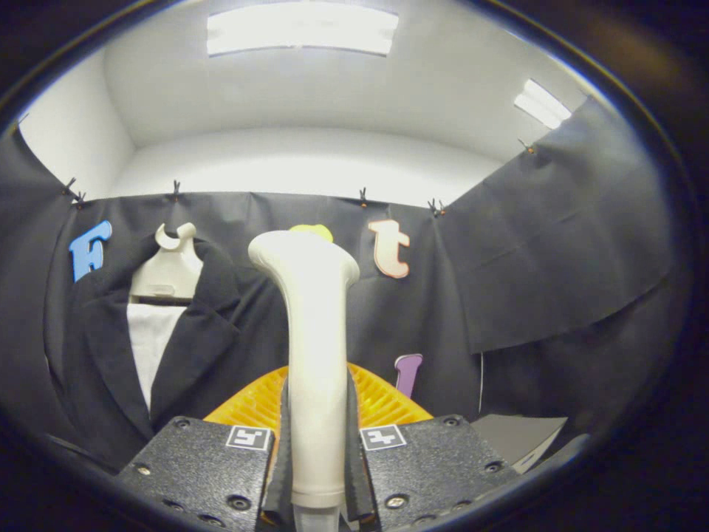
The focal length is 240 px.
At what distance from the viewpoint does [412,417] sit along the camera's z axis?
2.95 inches

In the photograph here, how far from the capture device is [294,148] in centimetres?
150.1

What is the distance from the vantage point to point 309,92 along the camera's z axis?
1.288 metres

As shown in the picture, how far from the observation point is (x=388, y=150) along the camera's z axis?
65.33 inches

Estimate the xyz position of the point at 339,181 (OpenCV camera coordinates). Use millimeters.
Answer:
(-82, -606, 1403)

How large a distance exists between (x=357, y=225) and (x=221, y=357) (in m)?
0.810

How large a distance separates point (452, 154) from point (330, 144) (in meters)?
1.135

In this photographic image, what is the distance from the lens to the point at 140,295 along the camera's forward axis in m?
0.208

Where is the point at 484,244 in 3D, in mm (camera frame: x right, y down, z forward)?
(531, -101, 854)

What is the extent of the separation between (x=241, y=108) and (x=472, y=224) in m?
1.870

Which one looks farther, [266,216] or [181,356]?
[266,216]

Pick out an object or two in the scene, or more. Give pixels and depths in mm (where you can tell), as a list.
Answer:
- black suit jacket (189,346): 193 mm
- cream plastic garment steamer (309,326)

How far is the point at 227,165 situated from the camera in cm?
132.2

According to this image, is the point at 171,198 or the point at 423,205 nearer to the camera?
the point at 171,198

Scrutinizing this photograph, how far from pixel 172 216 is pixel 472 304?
127.1 cm

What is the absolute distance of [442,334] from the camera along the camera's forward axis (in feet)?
2.930

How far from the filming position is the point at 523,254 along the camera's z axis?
2.269 ft

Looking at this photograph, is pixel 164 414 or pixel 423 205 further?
pixel 423 205
